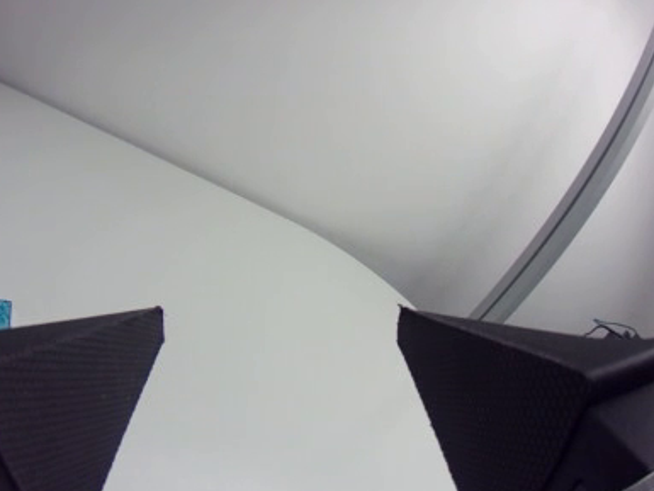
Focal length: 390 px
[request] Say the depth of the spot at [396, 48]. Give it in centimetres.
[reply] 68.6 centimetres
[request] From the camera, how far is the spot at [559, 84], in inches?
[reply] 28.4 inches
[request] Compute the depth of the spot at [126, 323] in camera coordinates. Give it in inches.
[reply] 3.3 inches
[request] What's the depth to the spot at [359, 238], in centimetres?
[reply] 91.1 centimetres
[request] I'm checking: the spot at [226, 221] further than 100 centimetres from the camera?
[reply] Nope
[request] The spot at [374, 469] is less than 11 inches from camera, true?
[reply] Nope
